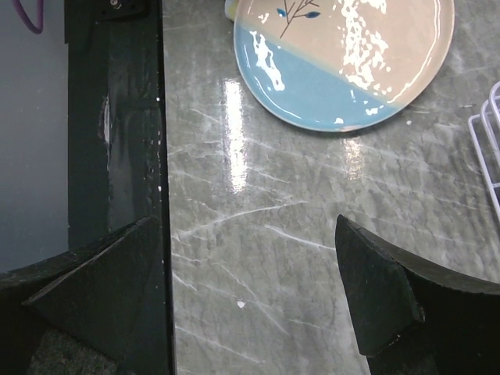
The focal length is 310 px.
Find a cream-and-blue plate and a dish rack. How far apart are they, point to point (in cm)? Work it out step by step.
Cream-and-blue plate: at (344, 62), depth ≈ 30.3 cm
Dish rack: at (488, 148), depth ≈ 28.4 cm
Offset in the image plane ≈ 15.7 cm
Depth offset = 30.3 − 28.4 = 1.9 cm
Distance = √(offset in the image plane² + depth offset²) = √(15.7² + 1.9²) = 15.8 cm
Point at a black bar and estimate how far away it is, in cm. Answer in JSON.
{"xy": [117, 117], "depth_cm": 35.8}
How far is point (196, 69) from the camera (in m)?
0.351
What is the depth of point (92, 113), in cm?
36.4
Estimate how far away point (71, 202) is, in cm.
35.5
